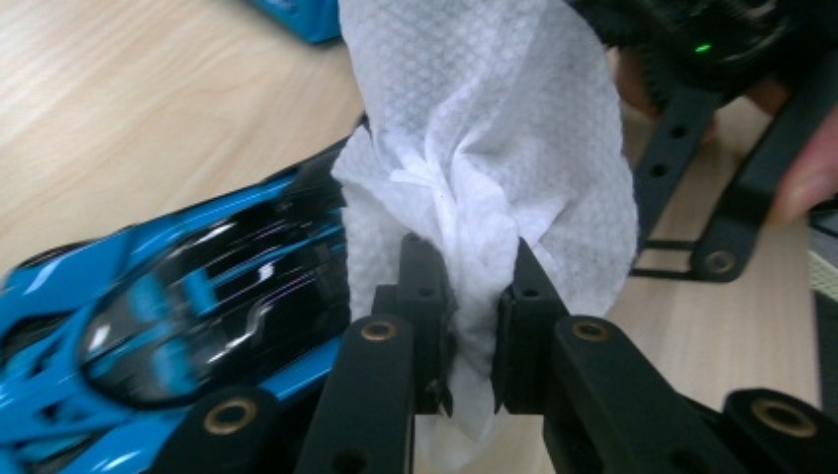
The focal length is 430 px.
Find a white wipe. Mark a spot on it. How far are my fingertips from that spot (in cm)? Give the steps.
Where the fingertips would meet: pixel (455, 265), depth ≈ 11.4 cm
White wipe: pixel (495, 149), depth ≈ 10.5 cm
Forward = object depth - fingertip depth = 10.5 - 11.4 = -0.9 cm
Right of the fingertips ≈ 0.9 cm
Down from the fingertips ≈ -2.9 cm
Distance = sqrt(forward^2 + right^2 + down^2) = sqrt((-0.9)^2 + 0.9^2 + (-2.9)^2) = 3.2 cm
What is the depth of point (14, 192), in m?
0.14
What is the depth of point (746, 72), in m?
0.10
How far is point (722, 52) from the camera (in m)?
0.10
